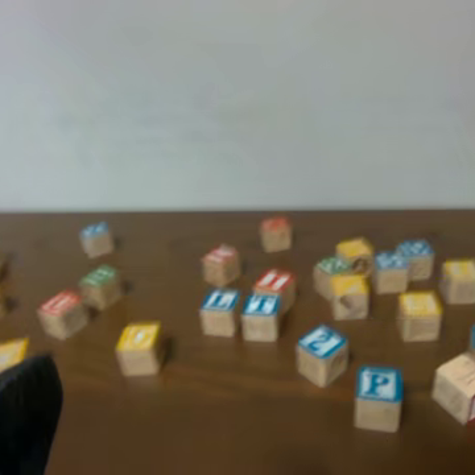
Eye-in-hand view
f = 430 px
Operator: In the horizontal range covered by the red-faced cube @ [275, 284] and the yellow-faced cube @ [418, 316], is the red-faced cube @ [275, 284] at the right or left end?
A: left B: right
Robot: A
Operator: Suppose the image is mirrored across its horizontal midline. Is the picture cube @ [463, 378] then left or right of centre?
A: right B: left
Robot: A
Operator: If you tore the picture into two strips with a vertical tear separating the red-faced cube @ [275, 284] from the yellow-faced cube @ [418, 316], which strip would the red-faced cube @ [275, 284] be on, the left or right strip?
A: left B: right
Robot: A
